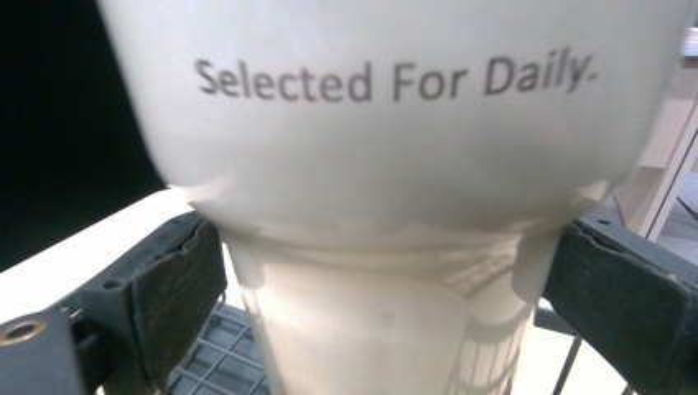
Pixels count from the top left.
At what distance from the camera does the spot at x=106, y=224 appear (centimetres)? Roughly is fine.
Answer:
Seen from the camera, the spot at x=106, y=224 lies at a depth of 40 cm.
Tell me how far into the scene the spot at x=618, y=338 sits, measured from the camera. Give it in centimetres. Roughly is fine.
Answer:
The range from the camera to the spot at x=618, y=338 is 7 cm.
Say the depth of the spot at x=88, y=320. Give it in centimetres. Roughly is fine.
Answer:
The spot at x=88, y=320 is at a depth of 6 cm.
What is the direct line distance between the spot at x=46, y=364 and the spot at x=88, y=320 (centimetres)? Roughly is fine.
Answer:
The Euclidean distance from the spot at x=46, y=364 to the spot at x=88, y=320 measures 1 cm.
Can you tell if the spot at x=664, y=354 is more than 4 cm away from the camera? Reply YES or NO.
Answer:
YES.
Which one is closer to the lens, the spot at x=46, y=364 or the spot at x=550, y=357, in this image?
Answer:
Of the spot at x=46, y=364 and the spot at x=550, y=357, the one in front from the camera's view is the spot at x=46, y=364.
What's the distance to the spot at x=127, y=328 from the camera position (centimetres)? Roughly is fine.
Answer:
The spot at x=127, y=328 appears at a camera distance of 6 cm.
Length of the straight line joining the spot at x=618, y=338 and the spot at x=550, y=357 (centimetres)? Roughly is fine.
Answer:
The 3D distance between the spot at x=618, y=338 and the spot at x=550, y=357 comes to 20 cm.
